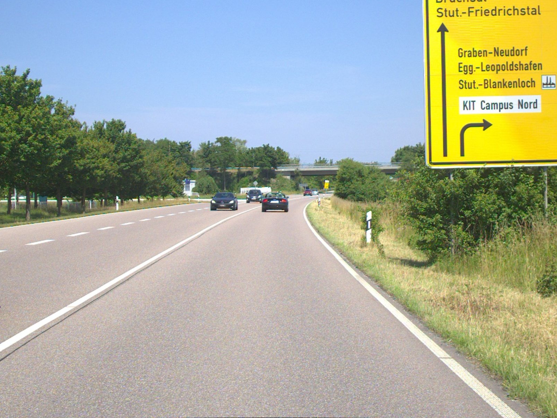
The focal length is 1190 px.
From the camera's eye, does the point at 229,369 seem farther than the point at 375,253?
No

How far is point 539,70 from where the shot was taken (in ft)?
74.5

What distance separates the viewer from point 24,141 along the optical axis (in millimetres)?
62377

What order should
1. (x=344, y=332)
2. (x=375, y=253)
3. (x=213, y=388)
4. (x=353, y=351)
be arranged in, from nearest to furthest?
1. (x=213, y=388)
2. (x=353, y=351)
3. (x=344, y=332)
4. (x=375, y=253)

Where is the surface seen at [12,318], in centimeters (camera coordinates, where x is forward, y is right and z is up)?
(1382, -309, -126)

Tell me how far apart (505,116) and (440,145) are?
134cm

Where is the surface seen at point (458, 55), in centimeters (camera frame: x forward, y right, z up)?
(2274, 342, 291)

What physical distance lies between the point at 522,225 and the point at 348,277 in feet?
10.1

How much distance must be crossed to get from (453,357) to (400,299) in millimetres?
5762

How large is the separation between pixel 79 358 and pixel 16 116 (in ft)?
154

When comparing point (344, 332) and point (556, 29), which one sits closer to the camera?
point (344, 332)

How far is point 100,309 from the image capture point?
14.7 m

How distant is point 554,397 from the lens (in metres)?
8.33

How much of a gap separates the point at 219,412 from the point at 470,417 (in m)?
1.71

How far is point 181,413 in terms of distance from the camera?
7974mm

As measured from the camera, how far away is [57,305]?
15146 mm

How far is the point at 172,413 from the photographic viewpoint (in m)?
8.01

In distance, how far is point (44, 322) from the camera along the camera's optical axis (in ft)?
43.7

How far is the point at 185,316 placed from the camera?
46.1ft

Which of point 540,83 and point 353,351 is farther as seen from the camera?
point 540,83

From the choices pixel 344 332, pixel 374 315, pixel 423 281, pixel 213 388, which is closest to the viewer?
pixel 213 388

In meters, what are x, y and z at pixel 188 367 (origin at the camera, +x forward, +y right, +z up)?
(10.14, -0.77, -1.34)

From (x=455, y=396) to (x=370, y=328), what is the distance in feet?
13.8
